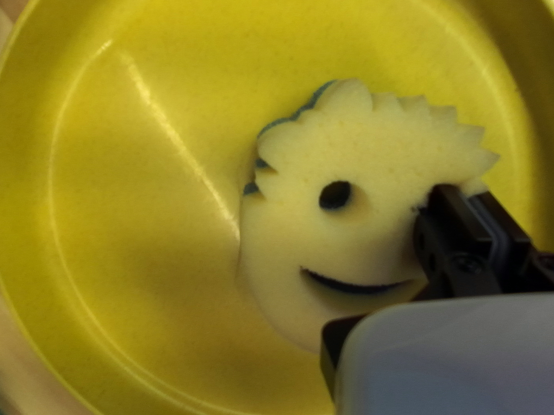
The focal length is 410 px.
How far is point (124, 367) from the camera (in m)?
0.209
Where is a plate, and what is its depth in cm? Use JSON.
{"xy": [143, 85], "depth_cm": 17.3}
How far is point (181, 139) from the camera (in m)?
0.179
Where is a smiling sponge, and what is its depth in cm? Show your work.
Position in the image: (356, 157)
Edge pixels: (270, 322), (414, 96)
Size in the image = sqrt((414 - 270)^2 + (322 - 96)^2) = 268 px
True size ≈ 10.3 cm
Depth = focal length * true size / size in the image = 410 * 10.3 / 268 = 15.8 cm
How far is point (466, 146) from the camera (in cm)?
14.1
